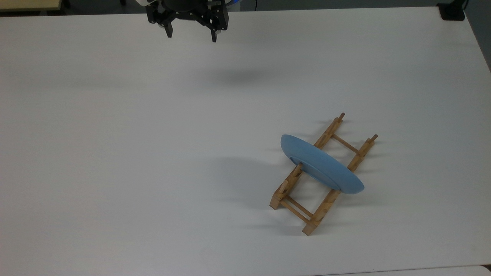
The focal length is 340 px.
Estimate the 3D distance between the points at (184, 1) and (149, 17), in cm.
11.9
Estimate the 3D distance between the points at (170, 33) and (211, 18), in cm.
10.0
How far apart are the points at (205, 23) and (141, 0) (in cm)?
15.5
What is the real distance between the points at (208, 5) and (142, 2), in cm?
13.7
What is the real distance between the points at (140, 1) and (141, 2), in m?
0.004
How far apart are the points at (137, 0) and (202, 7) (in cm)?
13.4
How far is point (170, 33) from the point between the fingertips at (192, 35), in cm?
4.4
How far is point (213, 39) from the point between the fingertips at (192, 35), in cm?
4.9
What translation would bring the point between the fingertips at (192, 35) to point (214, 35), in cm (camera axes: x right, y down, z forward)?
4.8, 0.9, -2.6
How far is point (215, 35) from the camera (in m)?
0.687
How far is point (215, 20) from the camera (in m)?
0.660
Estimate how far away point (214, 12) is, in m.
0.620
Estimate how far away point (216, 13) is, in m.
0.616
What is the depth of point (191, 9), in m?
0.583
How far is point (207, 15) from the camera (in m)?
0.645
